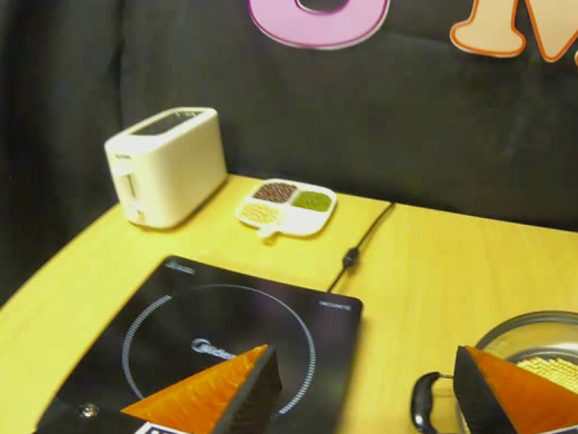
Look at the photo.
**Question:** Would the table seen at x=424, y=263 be more than 30cm from the camera in this shot?
**Answer:** yep

**Question:** How far is the cooktop seen at x=236, y=341 from where the picture was taken? (in cm) Digits only.
**Answer:** 33.7

**Question:** dist the table seen at x=424, y=263 to the spot at pixel x=213, y=28? (in cm) Digits only.
**Answer:** 59.4

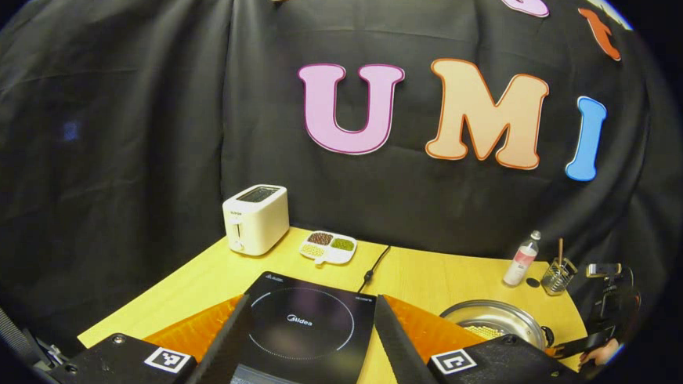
**Question:** Would the spot at pixel x=155, y=261 be more than 100cm from the camera in this shot?
**Answer:** nope

**Question:** How far is the white toaster seen at x=256, y=219 from where the picture was taken? (in cm) Digits only.
**Answer:** 58.8

**Question:** dist the white toaster seen at x=256, y=219 to the cooktop seen at x=303, y=338? (in cm) Digits only.
**Answer:** 35.1

